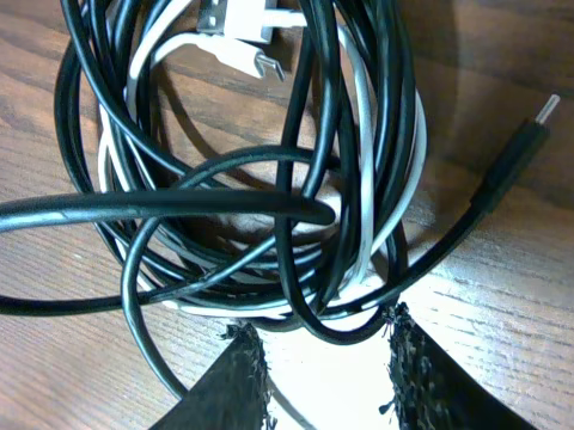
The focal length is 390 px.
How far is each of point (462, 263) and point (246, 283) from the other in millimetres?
69

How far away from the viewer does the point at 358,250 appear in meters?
0.10

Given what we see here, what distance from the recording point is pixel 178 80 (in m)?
0.14

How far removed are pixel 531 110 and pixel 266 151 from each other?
7.0 centimetres

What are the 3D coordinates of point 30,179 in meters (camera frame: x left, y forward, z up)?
(0.117, 0.186, 0.016)

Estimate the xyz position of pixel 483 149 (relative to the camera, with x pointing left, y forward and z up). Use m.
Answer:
(-0.053, 0.101, 0.018)

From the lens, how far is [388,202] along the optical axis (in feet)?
0.32

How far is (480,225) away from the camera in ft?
0.35

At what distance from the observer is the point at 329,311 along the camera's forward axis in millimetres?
115

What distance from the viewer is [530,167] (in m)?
0.10

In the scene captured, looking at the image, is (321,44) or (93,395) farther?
(93,395)

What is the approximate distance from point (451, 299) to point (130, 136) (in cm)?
11.5

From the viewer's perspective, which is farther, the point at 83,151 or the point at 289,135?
the point at 83,151

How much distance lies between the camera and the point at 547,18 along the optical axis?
0.286 feet

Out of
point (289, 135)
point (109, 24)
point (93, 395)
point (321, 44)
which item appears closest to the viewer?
point (321, 44)

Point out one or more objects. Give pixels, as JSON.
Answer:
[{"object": "white cable", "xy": [237, 22]}]

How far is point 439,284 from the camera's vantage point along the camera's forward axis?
0.12 metres

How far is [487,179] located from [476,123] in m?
0.01
